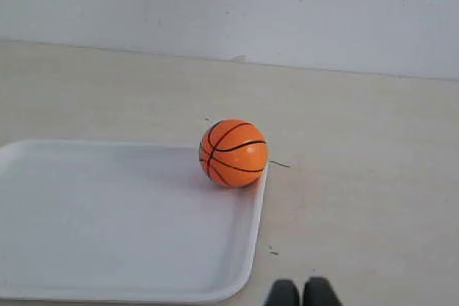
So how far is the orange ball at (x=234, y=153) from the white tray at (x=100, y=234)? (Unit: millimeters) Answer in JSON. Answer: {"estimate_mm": 123}
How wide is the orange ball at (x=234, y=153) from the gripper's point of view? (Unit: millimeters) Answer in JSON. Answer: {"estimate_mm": 59}
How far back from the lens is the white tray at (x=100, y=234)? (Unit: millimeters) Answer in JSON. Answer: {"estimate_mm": 400}
